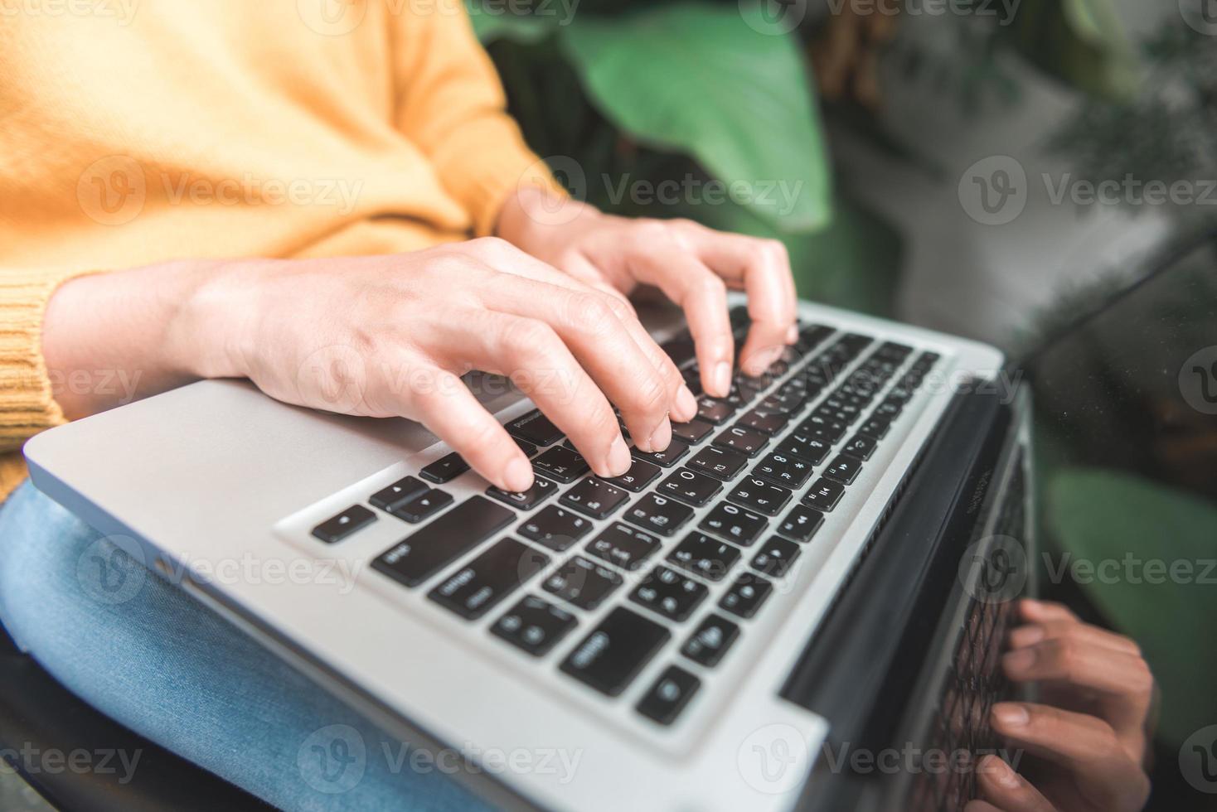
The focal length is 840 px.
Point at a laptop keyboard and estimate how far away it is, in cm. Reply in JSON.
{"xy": [654, 517], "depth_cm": 27.1}
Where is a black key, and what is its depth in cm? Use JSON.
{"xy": [443, 540], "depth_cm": 24.8}
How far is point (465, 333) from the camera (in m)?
0.282
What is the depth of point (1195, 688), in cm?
34.8
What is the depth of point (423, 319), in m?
0.288
